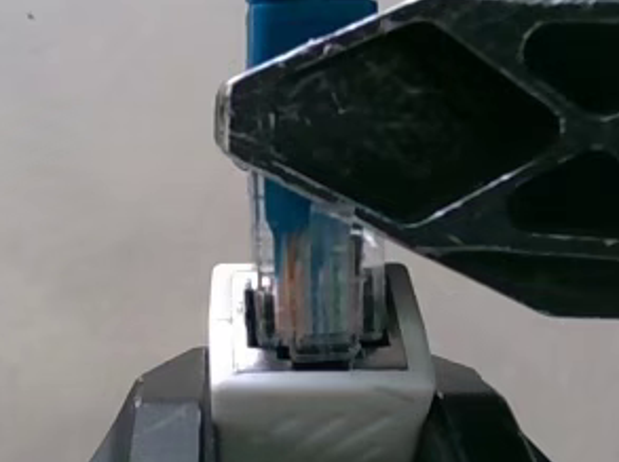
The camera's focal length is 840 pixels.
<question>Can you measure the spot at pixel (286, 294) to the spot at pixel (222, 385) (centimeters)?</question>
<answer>1.0 cm</answer>
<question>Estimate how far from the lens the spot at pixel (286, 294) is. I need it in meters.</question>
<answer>Roughly 0.075 m from the viewpoint.</answer>
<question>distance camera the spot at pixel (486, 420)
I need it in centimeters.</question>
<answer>About 7.5 cm from the camera.</answer>
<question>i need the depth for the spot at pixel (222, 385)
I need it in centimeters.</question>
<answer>The spot at pixel (222, 385) sits about 7.4 cm away.</answer>
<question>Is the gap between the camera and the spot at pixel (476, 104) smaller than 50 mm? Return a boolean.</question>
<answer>false</answer>
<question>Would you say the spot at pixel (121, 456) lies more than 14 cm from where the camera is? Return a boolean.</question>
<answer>false</answer>
